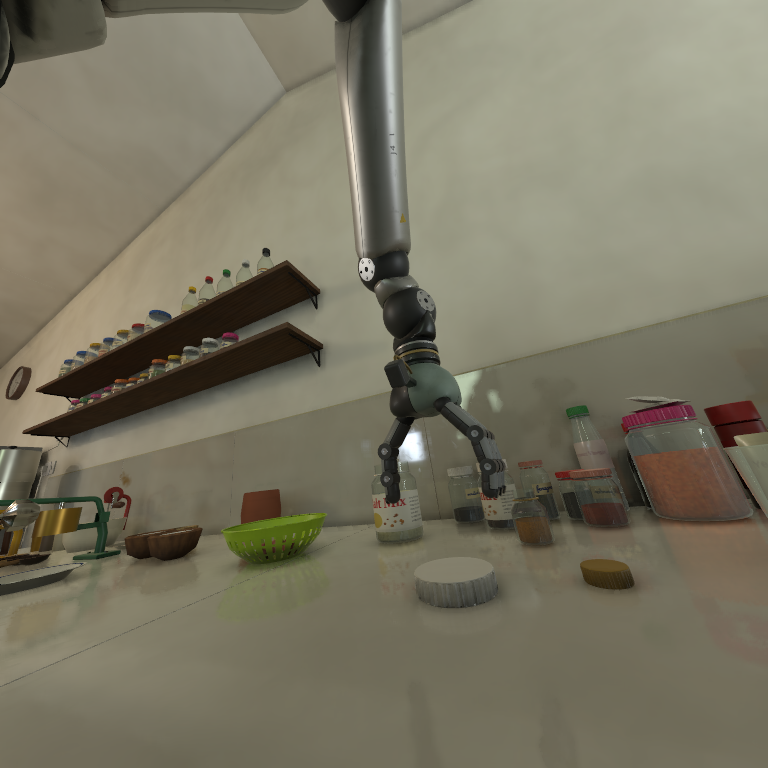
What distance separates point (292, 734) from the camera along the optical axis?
0.141 m

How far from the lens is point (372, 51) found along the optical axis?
0.269 m

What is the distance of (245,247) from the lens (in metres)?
1.506

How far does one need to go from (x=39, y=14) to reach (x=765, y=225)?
116.5cm

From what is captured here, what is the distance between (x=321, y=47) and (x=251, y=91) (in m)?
0.520

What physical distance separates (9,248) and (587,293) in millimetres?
3573

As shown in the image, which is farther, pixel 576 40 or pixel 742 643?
pixel 576 40

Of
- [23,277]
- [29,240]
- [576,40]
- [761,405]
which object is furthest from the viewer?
[23,277]

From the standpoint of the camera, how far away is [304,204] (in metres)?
1.383

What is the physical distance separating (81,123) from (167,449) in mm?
1991

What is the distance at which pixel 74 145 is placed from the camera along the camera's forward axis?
1.677 meters

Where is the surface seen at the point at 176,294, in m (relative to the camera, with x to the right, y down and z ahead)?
(-1.269, -0.547, 1.693)

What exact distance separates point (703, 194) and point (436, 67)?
122.1cm

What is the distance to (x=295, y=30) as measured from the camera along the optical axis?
1.477 m

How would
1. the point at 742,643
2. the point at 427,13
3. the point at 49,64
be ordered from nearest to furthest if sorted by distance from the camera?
the point at 742,643, the point at 427,13, the point at 49,64

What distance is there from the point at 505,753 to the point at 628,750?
49 mm

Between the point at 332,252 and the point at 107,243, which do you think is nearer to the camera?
the point at 332,252

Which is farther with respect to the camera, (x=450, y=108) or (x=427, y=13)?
(x=427, y=13)

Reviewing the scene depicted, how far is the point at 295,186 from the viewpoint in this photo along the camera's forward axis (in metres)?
1.457

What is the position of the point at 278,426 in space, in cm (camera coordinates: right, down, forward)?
(-40.8, 16.4, 106.9)

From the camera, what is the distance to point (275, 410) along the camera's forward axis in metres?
1.108

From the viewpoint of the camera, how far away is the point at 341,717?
0.147 m

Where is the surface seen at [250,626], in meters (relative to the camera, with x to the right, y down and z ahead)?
(-0.128, 0.232, 0.265)
